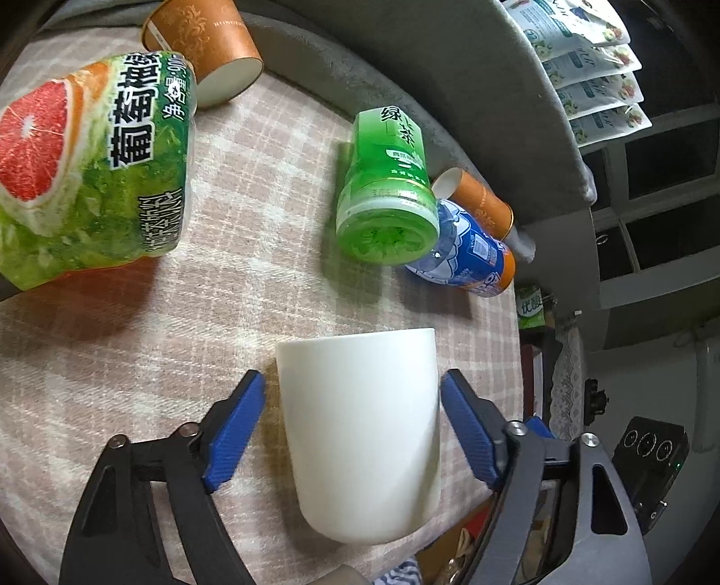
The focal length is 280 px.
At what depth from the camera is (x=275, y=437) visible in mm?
127

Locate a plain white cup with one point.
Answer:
(364, 432)

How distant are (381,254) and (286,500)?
16.0 centimetres

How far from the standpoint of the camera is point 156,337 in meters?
0.100

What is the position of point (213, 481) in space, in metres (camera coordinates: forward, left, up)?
(0.057, 0.039, -0.050)

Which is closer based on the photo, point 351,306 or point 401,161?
point 401,161

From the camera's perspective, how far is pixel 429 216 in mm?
149

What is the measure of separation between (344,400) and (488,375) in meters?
0.267

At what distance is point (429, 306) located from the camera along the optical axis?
0.784ft

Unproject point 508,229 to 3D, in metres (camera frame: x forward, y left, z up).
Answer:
(0.267, -0.170, 0.077)

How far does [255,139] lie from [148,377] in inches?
6.15

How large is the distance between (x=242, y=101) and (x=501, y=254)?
0.825 feet

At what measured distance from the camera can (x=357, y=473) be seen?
0.279ft

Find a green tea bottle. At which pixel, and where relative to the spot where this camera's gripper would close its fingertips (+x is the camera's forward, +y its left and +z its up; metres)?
(387,189), offset (0.012, -0.018, 0.095)

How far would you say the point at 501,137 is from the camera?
0.853ft

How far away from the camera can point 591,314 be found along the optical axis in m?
0.808

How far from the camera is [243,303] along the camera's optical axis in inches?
5.27

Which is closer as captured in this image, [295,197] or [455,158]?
[295,197]

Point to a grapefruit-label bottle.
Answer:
[90, 171]

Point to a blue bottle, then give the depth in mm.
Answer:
(472, 256), 189 mm

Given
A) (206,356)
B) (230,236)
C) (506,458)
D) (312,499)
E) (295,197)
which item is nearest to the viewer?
(506,458)
